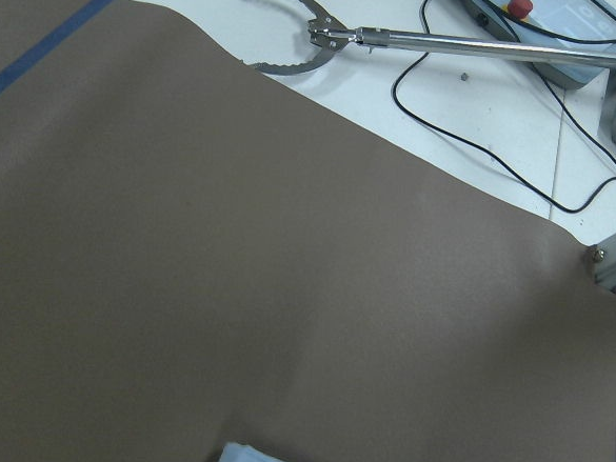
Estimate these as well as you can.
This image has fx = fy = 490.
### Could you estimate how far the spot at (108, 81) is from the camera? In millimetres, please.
287 mm

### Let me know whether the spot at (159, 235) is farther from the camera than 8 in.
yes

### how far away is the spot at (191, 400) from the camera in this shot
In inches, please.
8.5 in

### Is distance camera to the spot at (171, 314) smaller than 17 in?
yes

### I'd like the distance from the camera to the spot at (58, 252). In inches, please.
9.1 in

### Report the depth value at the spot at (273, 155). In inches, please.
11.7 in

